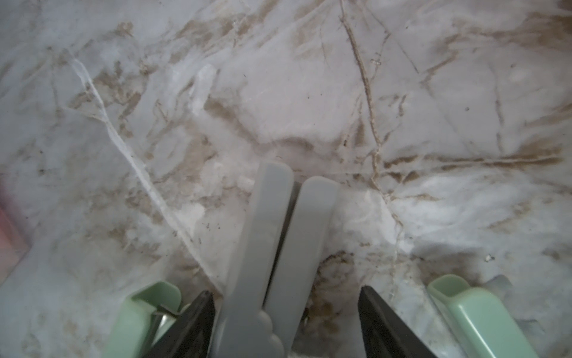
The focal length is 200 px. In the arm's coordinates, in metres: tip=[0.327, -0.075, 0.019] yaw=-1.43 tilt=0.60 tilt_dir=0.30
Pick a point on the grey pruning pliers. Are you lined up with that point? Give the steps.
Grey pruning pliers: pixel (256, 245)
Where the gripper would land if it went straight down: (282, 300)
Gap right in the image ~ -0.010 m
Gap up in the image ~ 0.026 m
Image right, in the arm's axes = (cos(yaw), sin(yaw)) = (cos(-1.43), sin(-1.43)) = (0.140, -0.990)
Image up, in the arm's axes = (-sin(yaw), cos(yaw)) = (0.990, 0.140)
Move = gap right * image right + gap up * image up = -0.010 * (0.140, -0.990) + 0.026 * (0.990, 0.140) = (0.024, 0.014) m
Target = tip + move = (0.327, -0.075) + (0.024, 0.014) = (0.351, -0.061) m
Distance to move = sqrt(0.024**2 + 0.014**2) = 0.028 m
Lined up (within 0.02 m)? 0.028 >= 0.02, so no
